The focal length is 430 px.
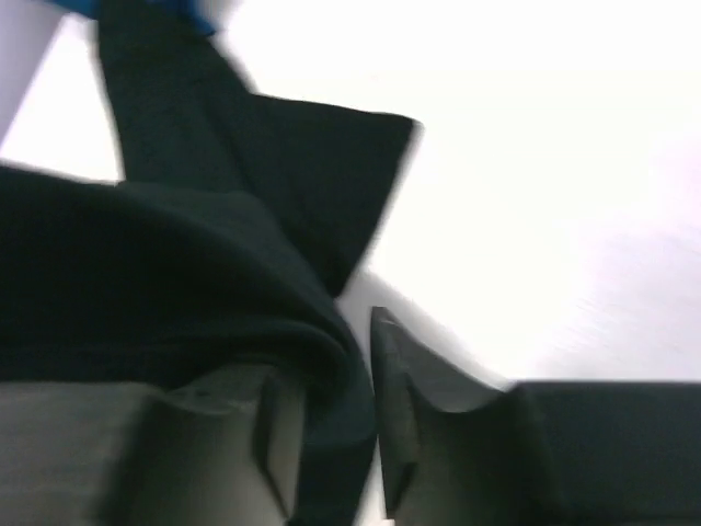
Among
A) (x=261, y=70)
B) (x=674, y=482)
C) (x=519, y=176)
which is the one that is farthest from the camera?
(x=261, y=70)

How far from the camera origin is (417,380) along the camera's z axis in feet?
0.269

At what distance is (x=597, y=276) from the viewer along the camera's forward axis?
0.883 feet

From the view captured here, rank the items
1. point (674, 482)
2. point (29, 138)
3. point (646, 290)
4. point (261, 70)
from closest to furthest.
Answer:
point (674, 482) < point (646, 290) < point (261, 70) < point (29, 138)

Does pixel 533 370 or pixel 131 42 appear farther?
pixel 131 42

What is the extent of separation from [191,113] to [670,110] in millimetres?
399

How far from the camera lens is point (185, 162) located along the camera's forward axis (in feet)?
1.360

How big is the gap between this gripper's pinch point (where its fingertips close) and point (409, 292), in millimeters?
175

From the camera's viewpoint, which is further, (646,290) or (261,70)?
(261,70)

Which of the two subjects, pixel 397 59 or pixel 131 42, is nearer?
pixel 397 59

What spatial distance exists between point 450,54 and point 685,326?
24.7 centimetres

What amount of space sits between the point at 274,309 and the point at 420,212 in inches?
7.89

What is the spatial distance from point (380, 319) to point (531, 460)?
0.320 feet

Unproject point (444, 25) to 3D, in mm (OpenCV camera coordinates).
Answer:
(77, -189, 344)

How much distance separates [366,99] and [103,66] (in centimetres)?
32.7

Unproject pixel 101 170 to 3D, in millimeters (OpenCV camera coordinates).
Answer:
(-282, -104, 487)

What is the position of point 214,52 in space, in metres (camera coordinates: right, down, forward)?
(-0.138, -0.216, 0.441)

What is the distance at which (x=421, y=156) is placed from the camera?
0.332 meters

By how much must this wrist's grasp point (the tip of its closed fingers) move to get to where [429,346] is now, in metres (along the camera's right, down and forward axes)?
(0.060, 0.041, 0.155)

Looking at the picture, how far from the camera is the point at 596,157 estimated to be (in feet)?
0.923

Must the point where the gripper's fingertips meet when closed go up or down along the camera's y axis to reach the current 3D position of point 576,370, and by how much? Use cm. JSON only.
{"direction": "down", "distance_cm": 4.9}

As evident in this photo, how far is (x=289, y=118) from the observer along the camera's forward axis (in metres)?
0.386

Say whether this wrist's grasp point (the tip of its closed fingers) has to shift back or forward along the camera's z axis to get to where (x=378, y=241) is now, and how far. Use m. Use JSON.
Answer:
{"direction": "forward", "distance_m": 0.185}

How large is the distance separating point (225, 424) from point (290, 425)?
0.176ft

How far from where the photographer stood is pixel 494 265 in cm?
29.6

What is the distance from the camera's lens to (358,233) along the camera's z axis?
13.35 inches

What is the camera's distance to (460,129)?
323 millimetres
